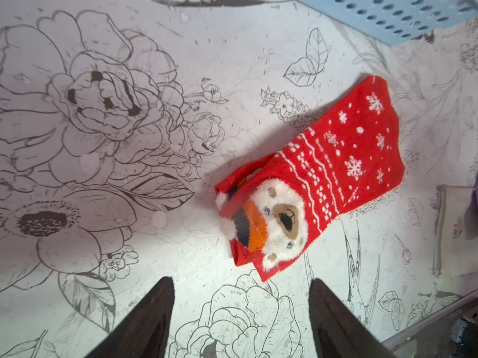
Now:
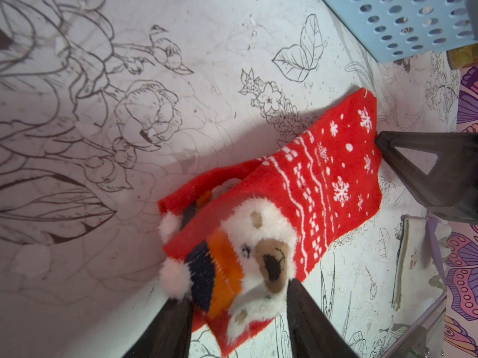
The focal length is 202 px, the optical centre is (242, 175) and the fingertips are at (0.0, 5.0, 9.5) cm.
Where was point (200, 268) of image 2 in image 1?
[240, 222]
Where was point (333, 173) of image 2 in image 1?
[344, 154]
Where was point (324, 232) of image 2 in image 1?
[333, 200]
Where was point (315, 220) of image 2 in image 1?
[322, 191]
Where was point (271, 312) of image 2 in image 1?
[293, 254]
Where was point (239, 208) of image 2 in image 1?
[260, 186]
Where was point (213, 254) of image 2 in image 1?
[246, 213]
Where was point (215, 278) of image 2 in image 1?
[250, 227]
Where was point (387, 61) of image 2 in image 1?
[400, 42]
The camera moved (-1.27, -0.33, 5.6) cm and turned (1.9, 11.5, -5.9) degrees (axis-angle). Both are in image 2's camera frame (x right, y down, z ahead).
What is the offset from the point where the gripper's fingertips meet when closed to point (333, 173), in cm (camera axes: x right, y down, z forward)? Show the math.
Same point in image 1: (344, 154)
Lens distortion: small
Without the rotation = (344, 154) rotated by (-1.9, -11.5, 5.9) degrees = (298, 170)
Parallax in x = 298 - 333 = -35 px
Pixels from centre = 298 - 242 = 56 px
Depth = (focal length · move right - pixels from centre · move ahead) / parallax = (202 · (-1.27) - 56 · 5.6) / (-35) = (-256.54 - 313.6) / (-35) = -570.14 / (-35) = 16.3 cm
Right of the camera = (x - centre x) · depth / focal length = (333 - 242) · 16.3 / 202 = 7.3 cm
Down from the camera = (y - centre y) · depth / focal length = (173 - 175) · 16.3 / 202 = -0.2 cm
From the fingertips = (right, down, depth) - fingertips = (7.3, -0.2, 16.3) - (0.0, 5.0, 9.5) = (7.3, -5.2, 6.8) cm
Between the fingers? no
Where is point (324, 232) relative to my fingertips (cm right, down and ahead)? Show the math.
Same point in image 1: (333, 200)
Lens distortion: small
Without the rotation = (333, 200) rotated by (-1.9, -11.5, 5.9) degrees = (285, 212)
Parallax in x = 285 - 324 = -39 px
Pixels from centre = 285 - 242 = 43 px
Depth = (focal length · move right - pixels from centre · move ahead) / parallax = (202 · (-1.27) - 43 · 5.6) / (-39) = (-256.54 - 240.8) / (-39) = -497.34 / (-39) = 12.8 cm
Right of the camera ≈ 5.2 cm
Down from the camera ≈ 3.4 cm
From the fingertips = (right, down, depth) - fingertips = (5.2, 3.4, 12.8) - (0.0, 5.0, 9.5) = (5.2, -1.6, 3.3) cm
Between the fingers? no
